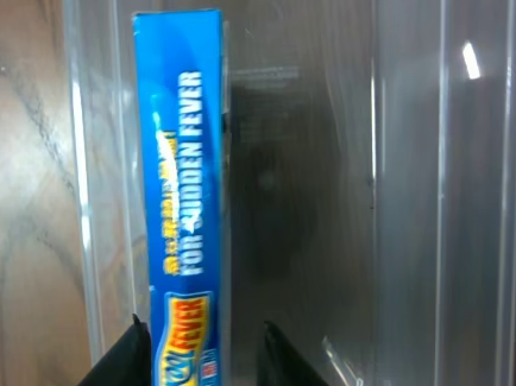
(1) Give the along-axis distance from the fingertip plane to the container at (x=377, y=84). Use cm. A rough figure will do.
Solution: 14 cm
(2) How far should you strafe to line up with the container at (x=377, y=84), in cm? A rough figure will do.
Solution: 9 cm right
(3) vertical offset, wrist-cam image, gripper line to the container at (x=377, y=84)
Use cm. A rough figure will do.
Solution: 5 cm up
